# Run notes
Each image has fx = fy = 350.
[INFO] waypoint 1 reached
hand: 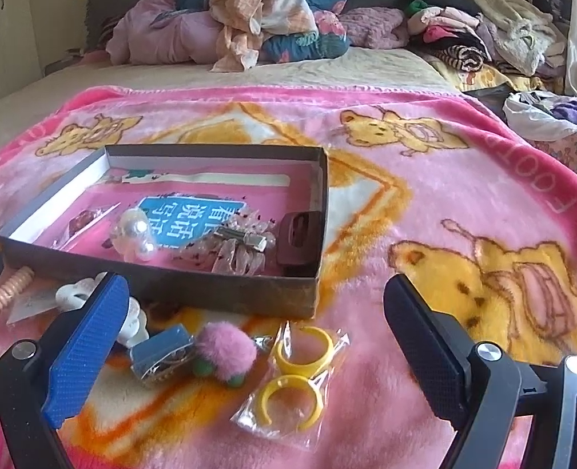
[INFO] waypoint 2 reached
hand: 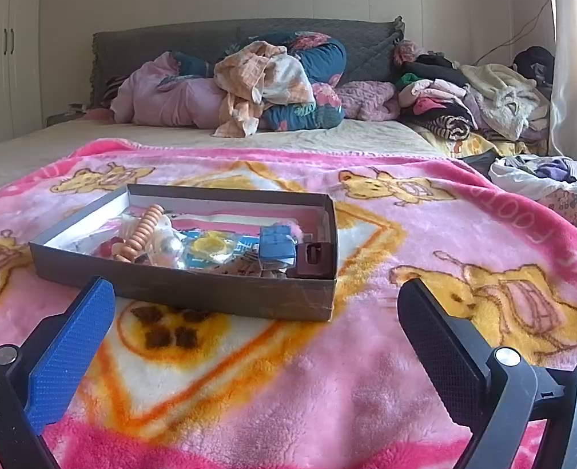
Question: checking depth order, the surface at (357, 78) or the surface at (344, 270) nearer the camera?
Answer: the surface at (344, 270)

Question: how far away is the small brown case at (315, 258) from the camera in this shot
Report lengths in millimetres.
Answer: 343 millimetres

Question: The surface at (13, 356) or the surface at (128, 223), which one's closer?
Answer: the surface at (13, 356)

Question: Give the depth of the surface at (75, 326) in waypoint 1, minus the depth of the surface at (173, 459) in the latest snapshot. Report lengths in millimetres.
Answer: -83 millimetres

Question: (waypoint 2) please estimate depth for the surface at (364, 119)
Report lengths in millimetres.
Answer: 1665 millimetres

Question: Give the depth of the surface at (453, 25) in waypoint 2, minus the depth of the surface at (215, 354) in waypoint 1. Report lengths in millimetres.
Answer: 1787 millimetres

